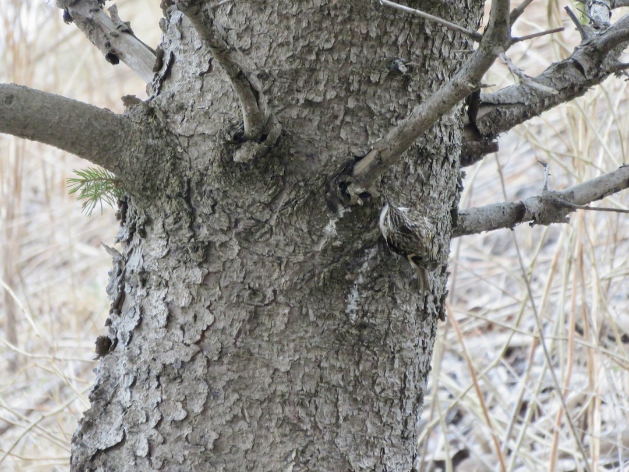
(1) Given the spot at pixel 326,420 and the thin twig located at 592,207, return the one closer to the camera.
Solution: The spot at pixel 326,420
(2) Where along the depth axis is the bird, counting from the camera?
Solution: 1135 millimeters
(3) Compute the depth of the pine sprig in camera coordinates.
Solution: 1185 millimeters
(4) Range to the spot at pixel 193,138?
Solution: 1122 millimeters
